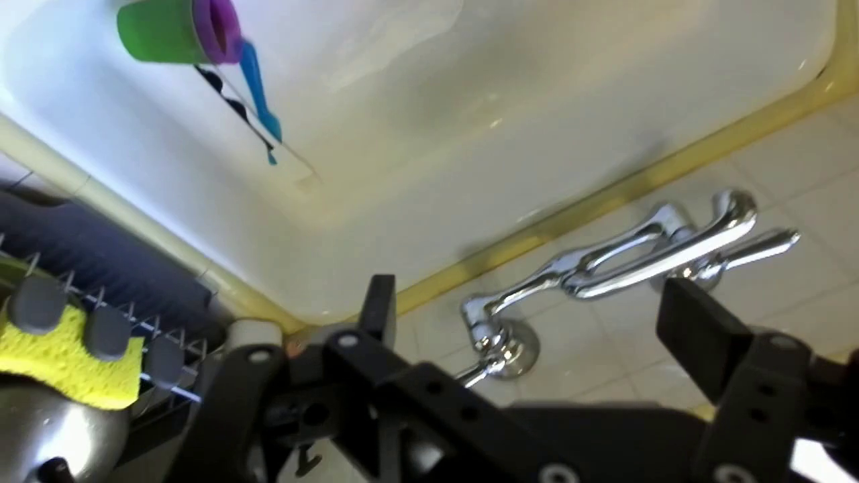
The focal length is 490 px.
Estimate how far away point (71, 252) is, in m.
0.489
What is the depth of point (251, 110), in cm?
62.0
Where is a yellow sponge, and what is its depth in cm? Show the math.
Pixel: (49, 357)
Edge pixels: (55, 388), (85, 313)
Size in pixels = sqrt((85 - 55)^2 + (388 - 313)^2) = 81 px
True size: about 7.2 cm
Depth = focal length * true size / size in pixels = 490 * 7.2 / 81 = 43.6 cm
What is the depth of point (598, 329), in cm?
53.6
